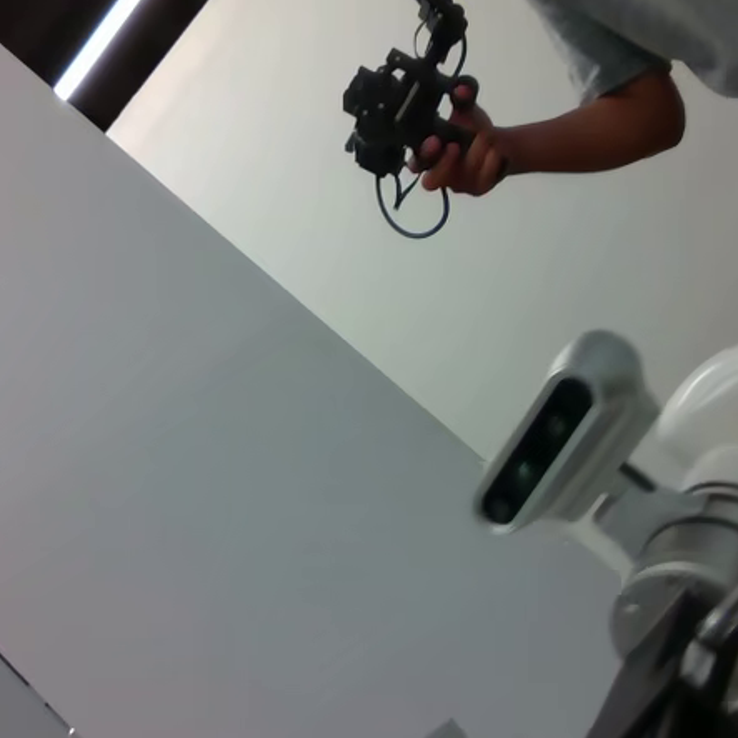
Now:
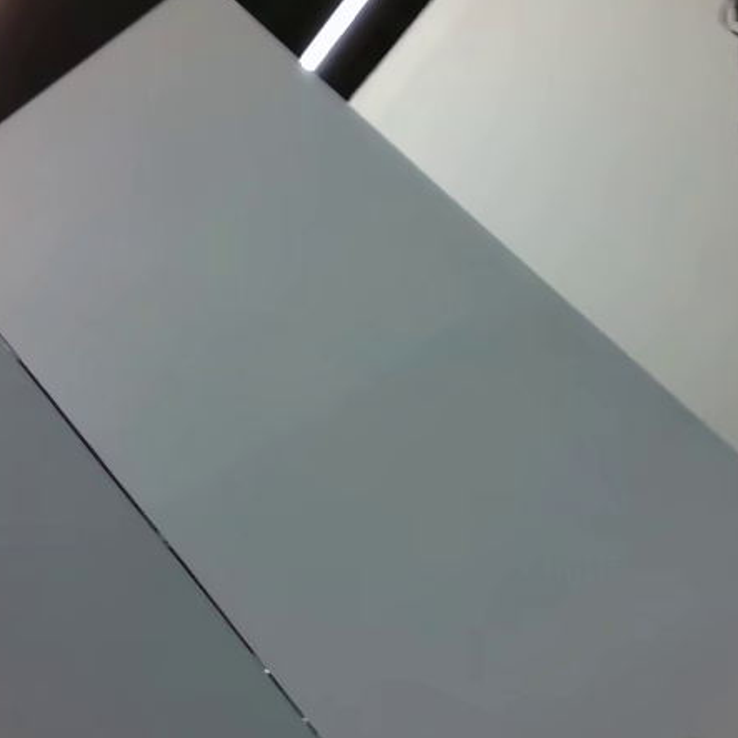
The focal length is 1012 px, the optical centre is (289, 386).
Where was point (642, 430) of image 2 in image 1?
[392, 440]
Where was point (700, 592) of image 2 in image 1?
[448, 585]
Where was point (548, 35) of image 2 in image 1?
[302, 64]
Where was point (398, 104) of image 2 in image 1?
[164, 127]
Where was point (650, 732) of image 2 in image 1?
[411, 719]
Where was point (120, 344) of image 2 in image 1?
out of view
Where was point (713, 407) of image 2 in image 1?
[467, 409]
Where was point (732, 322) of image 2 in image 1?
[479, 331]
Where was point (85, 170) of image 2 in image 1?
out of view
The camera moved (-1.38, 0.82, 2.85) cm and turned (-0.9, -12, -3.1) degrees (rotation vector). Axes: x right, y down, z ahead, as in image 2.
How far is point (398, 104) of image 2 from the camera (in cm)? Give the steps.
Match in image 1: (164, 127)
Lens distortion: small
Corrected for the turn = (164, 127) rotated by (0.9, 12, 3.1) degrees = (391, 110)
Parallax in x = 391 - 398 = -7 px, too small to triangulate
Depth by eye: about 281.9 cm
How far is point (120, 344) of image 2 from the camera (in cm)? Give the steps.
Match in image 1: out of view, so can't triangulate
Depth by eye: about 93.1 cm
